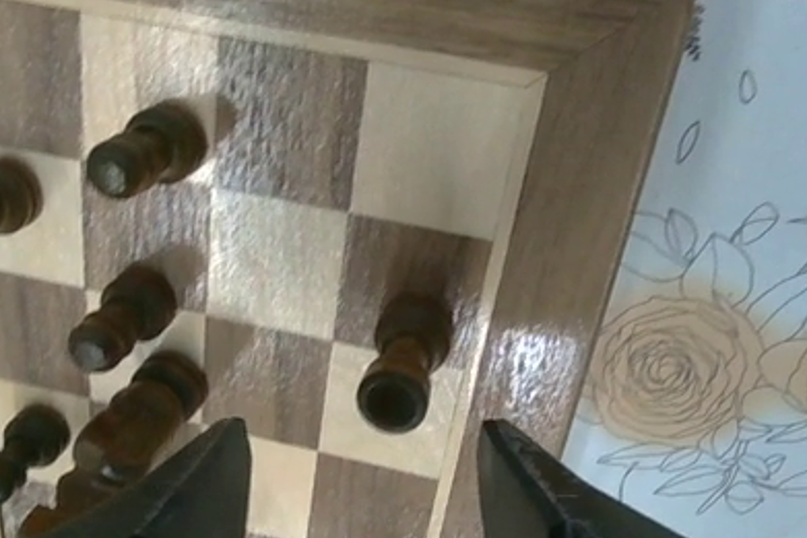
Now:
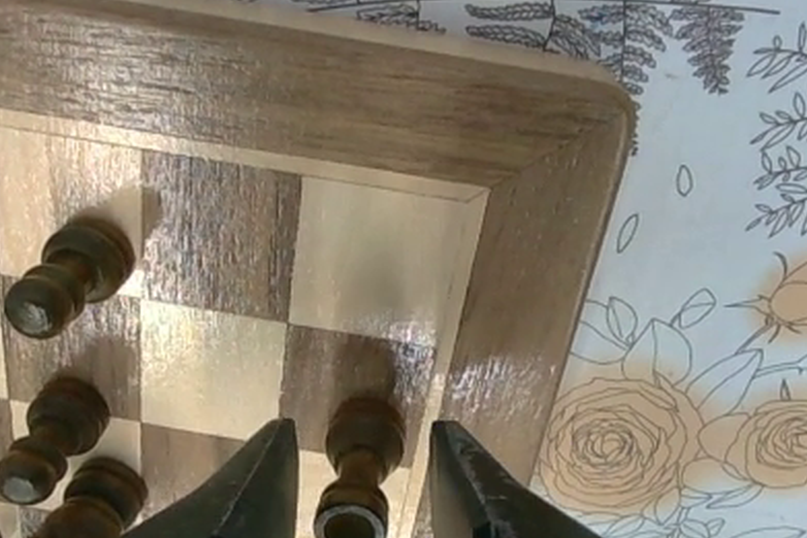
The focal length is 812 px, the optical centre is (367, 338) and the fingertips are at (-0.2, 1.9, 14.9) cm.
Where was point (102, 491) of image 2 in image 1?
[166, 378]
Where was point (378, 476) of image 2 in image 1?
[423, 360]
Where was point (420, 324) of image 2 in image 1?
[476, 215]
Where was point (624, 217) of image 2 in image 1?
[685, 124]
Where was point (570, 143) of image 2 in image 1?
[628, 25]
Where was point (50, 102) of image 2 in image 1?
out of view
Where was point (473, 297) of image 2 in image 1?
[529, 187]
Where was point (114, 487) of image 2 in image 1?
[177, 376]
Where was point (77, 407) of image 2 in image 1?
[148, 291]
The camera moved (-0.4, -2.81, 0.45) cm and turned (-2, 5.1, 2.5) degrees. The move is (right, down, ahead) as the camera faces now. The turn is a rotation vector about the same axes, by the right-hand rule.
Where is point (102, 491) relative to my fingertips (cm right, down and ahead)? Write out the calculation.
Match in image 1: (166, 378)
Lens distortion: small
Corrected for the turn = (166, 378) rotated by (2, -5.1, -2.5) degrees = (89, 361)
Shift in y = 361 - 491 = -130 px
Pixels from centre = 361 - 338 = 23 px
Depth = (focal length × move down - pixels from centre × move ahead) / shift = (812 × (-2.81) - 23 × 0.45) / (-130) = (-2281.72 - 10.35) / (-130) = -2292.07 / (-130) = 17.6 cm
Right of the camera = (x - centre x) × depth / focal length = (102 - 367) × 17.6 / 812 = -5.7 cm
Down from the camera = (y - centre y) × depth / focal length = (491 - 338) × 17.6 / 812 = 3.3 cm
Offset = (right, down, depth) - fingertips = (-5.7, 3.3, 17.6) - (-0.2, 1.9, 14.9) = (-5.5, 1.4, 2.7) cm
Between the fingers? no
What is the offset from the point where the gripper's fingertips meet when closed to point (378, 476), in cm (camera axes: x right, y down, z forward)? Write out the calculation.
Match in image 1: (423, 360)
Lens distortion: small
Corrected for the turn = (423, 360) rotated by (2, -5.1, -2.5) degrees = (351, 331)
Shift in y = 331 - 476 = -145 px
Pixels from centre = 331 - 338 = -7 px
Depth = (focal length × move down - pixels from centre × move ahead) / shift = (812 × (-2.81) - (-7) × 0.45) / (-145) = (-2281.72 - (-3.15)) / (-145) = -2278.57 / (-145) = 15.7 cm
Right of the camera = (x - centre x) × depth / focal length = (378 - 367) × 15.7 / 812 = 0.2 cm
Down from the camera = (y - centre y) × depth / focal length = (476 - 338) × 15.7 / 812 = 2.7 cm
Offset = (right, down, depth) - fingertips = (0.2, 2.7, 15.7) - (-0.2, 1.9, 14.9) = (0.4, 0.8, 0.8) cm
Between the fingers? maybe
